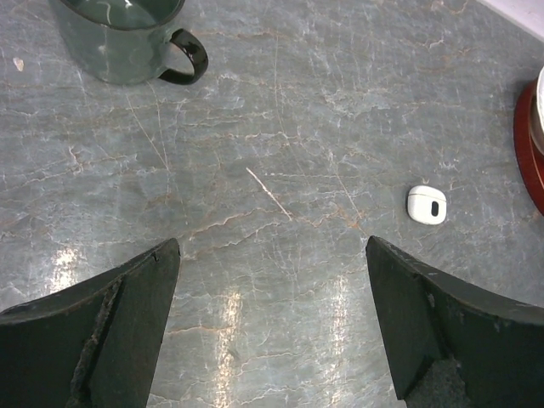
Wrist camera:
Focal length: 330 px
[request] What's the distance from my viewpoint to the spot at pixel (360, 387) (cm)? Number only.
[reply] 34.7
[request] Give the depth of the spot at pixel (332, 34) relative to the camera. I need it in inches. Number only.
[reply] 15.6
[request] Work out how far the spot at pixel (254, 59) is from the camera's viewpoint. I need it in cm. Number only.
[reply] 34.7
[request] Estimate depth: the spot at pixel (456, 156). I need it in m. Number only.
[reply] 0.462
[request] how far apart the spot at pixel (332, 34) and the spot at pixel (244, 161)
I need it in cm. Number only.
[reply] 20.3
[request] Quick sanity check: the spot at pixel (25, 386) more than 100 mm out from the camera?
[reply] No.
